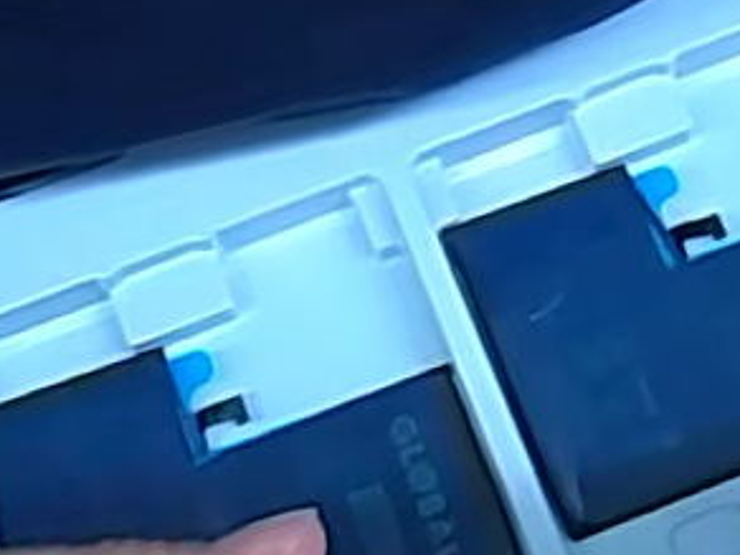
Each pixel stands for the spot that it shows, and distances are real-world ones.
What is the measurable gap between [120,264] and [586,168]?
0.10 meters

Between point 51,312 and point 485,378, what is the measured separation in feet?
0.29

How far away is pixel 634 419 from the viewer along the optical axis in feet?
0.95

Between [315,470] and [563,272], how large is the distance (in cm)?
6.2

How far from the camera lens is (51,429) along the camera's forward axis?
1.000 ft

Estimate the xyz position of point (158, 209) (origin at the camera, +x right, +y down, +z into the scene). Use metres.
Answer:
(-0.042, -0.014, 0.305)

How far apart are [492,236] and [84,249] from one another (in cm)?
8.1

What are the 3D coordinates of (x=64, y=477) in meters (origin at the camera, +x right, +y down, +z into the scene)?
(-0.059, 0.038, 0.302)

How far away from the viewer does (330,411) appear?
11.80 inches

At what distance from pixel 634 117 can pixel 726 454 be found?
0.07m

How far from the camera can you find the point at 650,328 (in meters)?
0.30

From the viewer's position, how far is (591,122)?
0.31 m

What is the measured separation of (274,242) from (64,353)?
1.86 inches

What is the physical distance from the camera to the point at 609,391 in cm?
29.2

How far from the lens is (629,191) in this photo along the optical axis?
30.5 cm

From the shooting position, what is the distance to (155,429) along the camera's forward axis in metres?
0.30

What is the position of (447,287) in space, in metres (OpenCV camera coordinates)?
(0.015, 0.002, 0.297)

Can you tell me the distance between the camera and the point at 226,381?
30.3 centimetres
